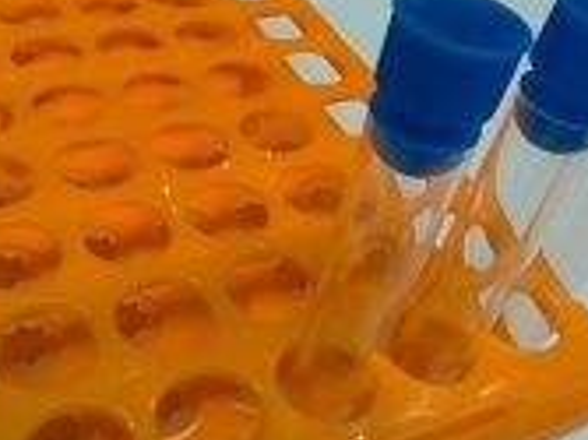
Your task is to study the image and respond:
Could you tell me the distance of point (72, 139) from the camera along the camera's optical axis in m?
0.174

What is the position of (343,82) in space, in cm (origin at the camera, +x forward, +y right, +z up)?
(21.0, 1.3, 3.8)

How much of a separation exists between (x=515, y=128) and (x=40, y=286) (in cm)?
8.9

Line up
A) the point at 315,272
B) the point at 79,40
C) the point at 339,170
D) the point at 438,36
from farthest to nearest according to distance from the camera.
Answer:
the point at 79,40 → the point at 339,170 → the point at 315,272 → the point at 438,36

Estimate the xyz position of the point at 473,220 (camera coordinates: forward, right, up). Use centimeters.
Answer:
(12.6, 2.9, 0.0)

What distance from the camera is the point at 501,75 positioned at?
85 mm

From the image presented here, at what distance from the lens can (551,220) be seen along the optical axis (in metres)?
0.122

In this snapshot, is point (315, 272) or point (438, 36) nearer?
point (438, 36)

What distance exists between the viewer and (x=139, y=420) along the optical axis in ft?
0.416

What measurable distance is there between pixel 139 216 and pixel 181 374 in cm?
4.1

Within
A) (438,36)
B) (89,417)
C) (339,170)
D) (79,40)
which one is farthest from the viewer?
(79,40)

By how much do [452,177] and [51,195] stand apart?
0.093m

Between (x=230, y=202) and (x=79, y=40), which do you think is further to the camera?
(x=79, y=40)

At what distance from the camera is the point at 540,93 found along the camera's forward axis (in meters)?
0.104

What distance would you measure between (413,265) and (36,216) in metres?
0.081

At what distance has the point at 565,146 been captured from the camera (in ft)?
0.355

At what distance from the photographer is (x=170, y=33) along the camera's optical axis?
21.1 centimetres

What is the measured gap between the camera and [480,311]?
0.453 feet

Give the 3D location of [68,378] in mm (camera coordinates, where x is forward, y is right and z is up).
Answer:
(133, -40, -28)

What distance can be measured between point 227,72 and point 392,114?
122mm

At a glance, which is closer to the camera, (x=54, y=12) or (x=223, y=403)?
(x=223, y=403)

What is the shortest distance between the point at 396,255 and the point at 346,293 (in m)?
0.013

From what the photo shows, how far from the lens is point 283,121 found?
0.194m
